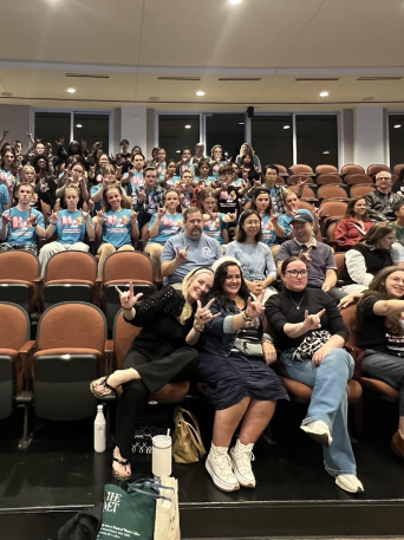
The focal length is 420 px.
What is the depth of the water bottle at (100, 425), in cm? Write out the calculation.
Edges: (100, 403), (100, 453)
Real size ≈ 26.3 cm
Size in pixels = 453 − 403 = 50 px
Distance = focal length × real size ÷ size in pixels = 420 × 26.3 ÷ 50 = 220.9 cm
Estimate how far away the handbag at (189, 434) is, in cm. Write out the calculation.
Edges: (180, 406), (180, 463)
Real size ≈ 30.0 cm
Size in pixels = 463 − 406 = 57 px
Distance = focal length × real size ÷ size in pixels = 420 × 30.0 ÷ 57 = 221.1 cm
